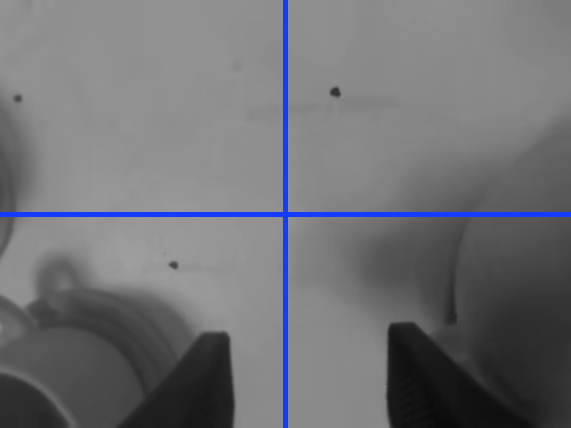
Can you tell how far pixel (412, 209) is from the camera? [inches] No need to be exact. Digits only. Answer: 7
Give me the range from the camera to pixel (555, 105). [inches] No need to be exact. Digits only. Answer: 6
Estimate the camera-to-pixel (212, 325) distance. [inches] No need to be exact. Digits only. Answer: 7
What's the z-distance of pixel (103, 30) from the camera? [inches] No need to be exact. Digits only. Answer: 7
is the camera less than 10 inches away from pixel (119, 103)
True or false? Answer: true
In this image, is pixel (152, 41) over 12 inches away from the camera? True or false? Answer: false
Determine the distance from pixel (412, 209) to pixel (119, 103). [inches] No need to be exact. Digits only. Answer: 4
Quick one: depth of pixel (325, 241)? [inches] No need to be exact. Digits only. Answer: 7
